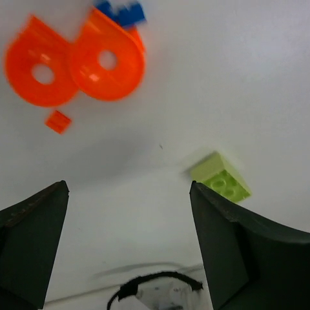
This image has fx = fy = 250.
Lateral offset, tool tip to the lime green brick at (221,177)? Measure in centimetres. 7.7 centimetres to the right
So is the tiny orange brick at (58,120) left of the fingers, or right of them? left
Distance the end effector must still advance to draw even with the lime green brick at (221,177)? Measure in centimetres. 4.1 centimetres
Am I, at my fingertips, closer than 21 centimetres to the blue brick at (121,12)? yes
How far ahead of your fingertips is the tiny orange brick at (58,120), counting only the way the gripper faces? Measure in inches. 2.7 inches
